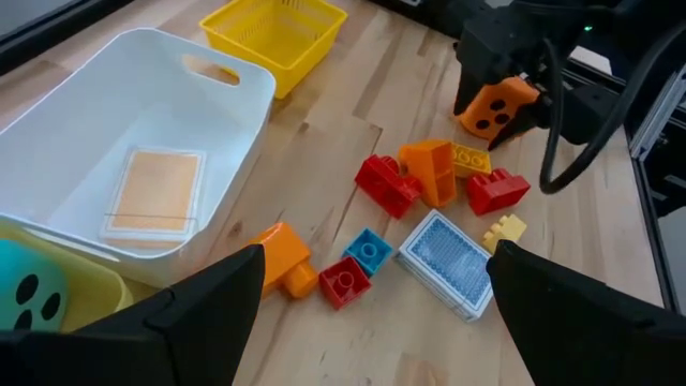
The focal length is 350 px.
Hey, is the orange card at 155,193 within 200 mm of your fingertips right now? Answer yes or no.
No
i need the depth for the blue card at 450,252
A rough figure will do.
328 mm
Must the end effector translate rightward to align with the blue card at 450,252? Answer yes or no.
Yes
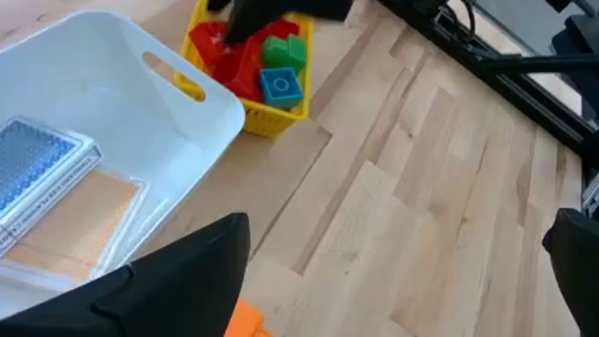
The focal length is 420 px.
Hey, is the blue card at 9,174 within 110 mm of your fingertips right now? Answer yes or no.
No
